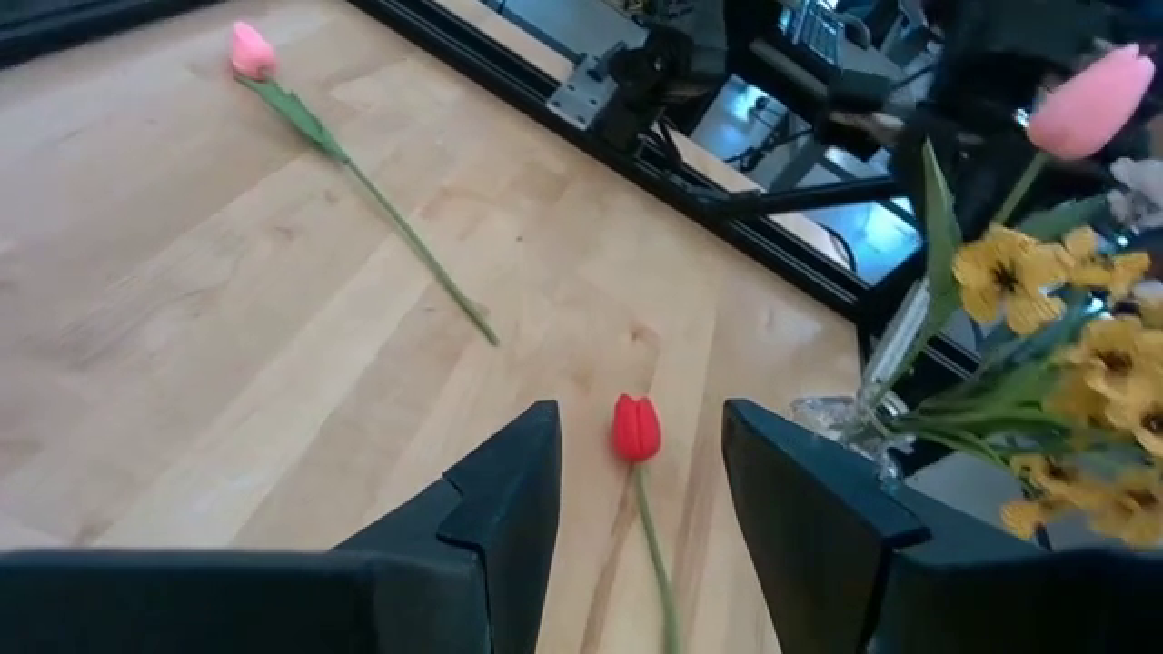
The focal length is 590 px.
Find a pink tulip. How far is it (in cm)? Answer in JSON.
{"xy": [251, 53], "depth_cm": 46.8}
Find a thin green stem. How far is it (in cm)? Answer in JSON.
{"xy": [422, 251], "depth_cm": 45.3}
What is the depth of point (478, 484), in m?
0.072
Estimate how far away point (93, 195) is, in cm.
35.8
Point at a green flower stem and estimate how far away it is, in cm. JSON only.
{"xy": [667, 593], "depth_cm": 37.6}
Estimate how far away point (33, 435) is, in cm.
27.4
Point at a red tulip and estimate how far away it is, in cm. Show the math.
Location: (636, 438)
Opposite edges: (636, 400), (636, 462)
Size in pixels = 462 - 400 = 62 px
Actual size ≈ 4.3 cm
Distance = focal length × actual size / size in pixels = 590 × 4.3 / 62 = 40.9 cm
